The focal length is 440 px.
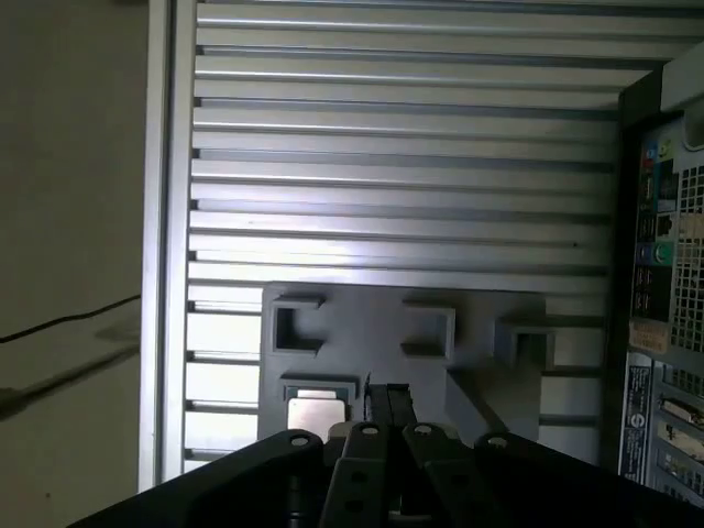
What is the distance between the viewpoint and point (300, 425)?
1.050 feet

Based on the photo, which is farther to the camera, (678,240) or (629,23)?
(629,23)

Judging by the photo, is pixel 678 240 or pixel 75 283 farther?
pixel 75 283

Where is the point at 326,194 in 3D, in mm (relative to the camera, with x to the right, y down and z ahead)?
(-21, -58, 336)

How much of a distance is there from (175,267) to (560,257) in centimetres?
30.0

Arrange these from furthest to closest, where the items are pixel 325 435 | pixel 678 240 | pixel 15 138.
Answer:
pixel 15 138 > pixel 325 435 > pixel 678 240

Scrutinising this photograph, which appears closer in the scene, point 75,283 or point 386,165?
point 386,165

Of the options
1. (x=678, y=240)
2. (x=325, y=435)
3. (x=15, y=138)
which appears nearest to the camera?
(x=678, y=240)

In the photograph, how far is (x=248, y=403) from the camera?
1.129ft

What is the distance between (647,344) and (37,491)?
154.1 cm

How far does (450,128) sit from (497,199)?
6.6cm

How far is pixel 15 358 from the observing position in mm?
1185

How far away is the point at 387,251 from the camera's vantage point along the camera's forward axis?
33.7cm

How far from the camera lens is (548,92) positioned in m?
0.329

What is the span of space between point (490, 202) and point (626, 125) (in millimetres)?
106

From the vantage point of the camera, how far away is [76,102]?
1159mm

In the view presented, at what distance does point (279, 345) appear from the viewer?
0.998ft

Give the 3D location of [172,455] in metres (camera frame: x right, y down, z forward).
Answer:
(-0.145, 0.150, 0.346)

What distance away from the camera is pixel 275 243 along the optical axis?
1.110 feet

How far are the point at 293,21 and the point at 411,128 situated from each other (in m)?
0.123

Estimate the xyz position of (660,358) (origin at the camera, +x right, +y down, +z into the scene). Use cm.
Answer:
(20.2, 5.8, 28.3)

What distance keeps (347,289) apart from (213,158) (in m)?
0.145

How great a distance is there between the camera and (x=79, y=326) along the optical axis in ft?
3.872
